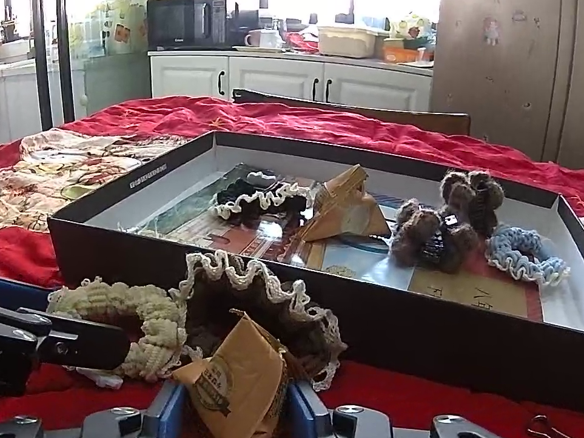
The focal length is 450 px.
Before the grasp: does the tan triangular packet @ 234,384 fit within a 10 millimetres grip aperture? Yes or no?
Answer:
no
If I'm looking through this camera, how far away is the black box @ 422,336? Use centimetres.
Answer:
Somewhere near 17.9 centimetres.
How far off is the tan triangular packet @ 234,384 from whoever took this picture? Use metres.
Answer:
0.133 metres.
